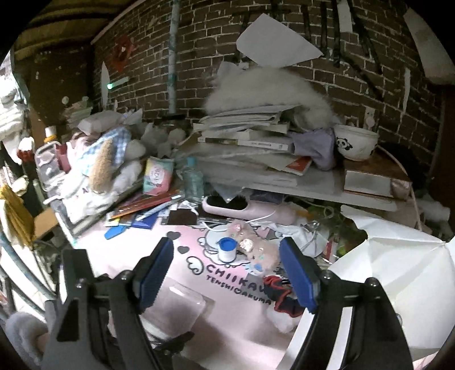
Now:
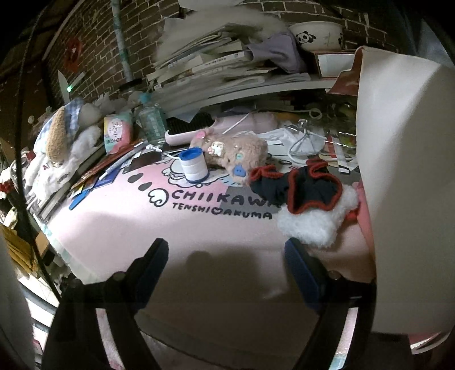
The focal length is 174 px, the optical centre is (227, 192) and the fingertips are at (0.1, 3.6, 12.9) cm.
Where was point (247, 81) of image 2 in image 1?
[283, 180]
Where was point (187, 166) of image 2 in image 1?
[223, 253]
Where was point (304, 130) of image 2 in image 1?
[314, 232]
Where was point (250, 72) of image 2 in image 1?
[288, 169]
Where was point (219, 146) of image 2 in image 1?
[249, 245]
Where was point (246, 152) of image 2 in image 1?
[267, 257]
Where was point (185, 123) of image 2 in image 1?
[223, 199]
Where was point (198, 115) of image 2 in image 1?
[236, 197]
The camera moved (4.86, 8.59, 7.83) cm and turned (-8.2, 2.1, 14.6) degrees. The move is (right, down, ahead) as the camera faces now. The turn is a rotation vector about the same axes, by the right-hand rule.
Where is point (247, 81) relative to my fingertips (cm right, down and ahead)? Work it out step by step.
In image 1: (283, 180)
Lens distortion: too large to triangulate
Estimated depth ≈ 24.8 cm
Right of the camera ≈ 3.4 cm
Down from the camera ≈ -18.7 cm
From the fingertips = (right, down, depth) − fingertips = (3.4, -18.7, 24.8) − (0.1, 3.6, 12.9) = (3.3, -22.3, 11.9) cm
Would the fingertips close on that exact spot? no
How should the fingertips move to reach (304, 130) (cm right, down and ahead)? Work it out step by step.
In image 1: (314, 232)
Lens distortion: too large to triangulate
Estimated depth ≈ 24.0 cm
Right of the camera ≈ 12.0 cm
Down from the camera ≈ -9.7 cm
From the fingertips = (right, down, depth) − fingertips = (12.0, -9.7, 24.0) − (0.1, 3.6, 12.9) = (11.9, -13.3, 11.1) cm
Would the fingertips close on that exact spot? no
